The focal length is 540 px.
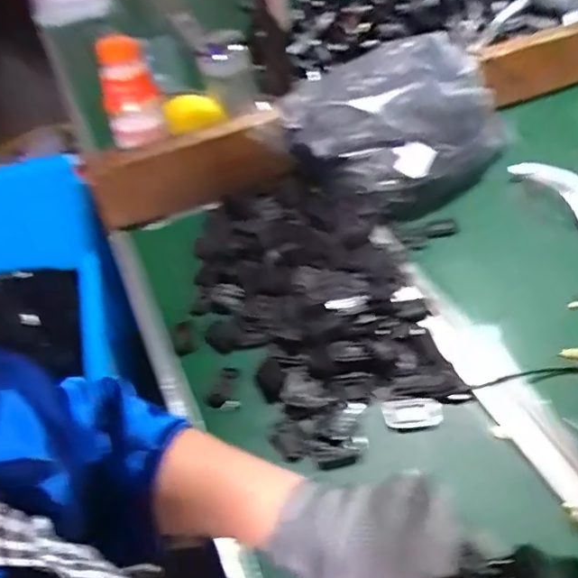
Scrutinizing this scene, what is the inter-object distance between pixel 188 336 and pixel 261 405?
12.3 cm

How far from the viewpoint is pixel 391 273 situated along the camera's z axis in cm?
59.5

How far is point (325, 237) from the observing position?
645 mm

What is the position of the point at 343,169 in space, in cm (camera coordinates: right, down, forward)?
(6.6, -14.4, 66.0)

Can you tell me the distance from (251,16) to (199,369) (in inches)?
36.79

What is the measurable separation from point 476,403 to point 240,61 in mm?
485

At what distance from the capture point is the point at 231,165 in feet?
2.296

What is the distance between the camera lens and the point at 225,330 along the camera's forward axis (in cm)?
57.9

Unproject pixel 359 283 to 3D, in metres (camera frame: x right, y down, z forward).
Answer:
(0.077, -0.006, 0.590)

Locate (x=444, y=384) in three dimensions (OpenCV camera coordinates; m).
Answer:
(0.146, 0.090, 0.497)

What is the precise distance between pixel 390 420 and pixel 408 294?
153 mm

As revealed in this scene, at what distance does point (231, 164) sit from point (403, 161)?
0.705 feet

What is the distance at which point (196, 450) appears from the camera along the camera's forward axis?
13.84 inches

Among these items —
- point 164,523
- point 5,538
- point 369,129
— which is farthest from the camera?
point 369,129

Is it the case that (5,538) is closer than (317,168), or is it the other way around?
(5,538)

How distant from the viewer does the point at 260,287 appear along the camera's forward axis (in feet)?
1.969

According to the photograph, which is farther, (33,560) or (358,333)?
(358,333)

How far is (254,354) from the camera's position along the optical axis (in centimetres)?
54.9

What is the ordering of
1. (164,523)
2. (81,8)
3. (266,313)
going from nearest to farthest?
(164,523), (266,313), (81,8)

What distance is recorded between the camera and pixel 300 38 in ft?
3.309

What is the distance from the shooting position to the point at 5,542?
22.9 centimetres

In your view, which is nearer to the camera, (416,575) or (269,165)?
(416,575)

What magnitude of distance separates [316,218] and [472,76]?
0.285 metres
